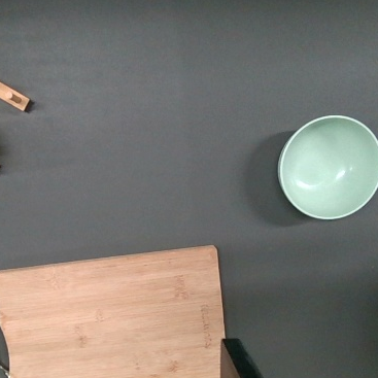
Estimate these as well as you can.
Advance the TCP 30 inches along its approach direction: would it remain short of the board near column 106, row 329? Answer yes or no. no
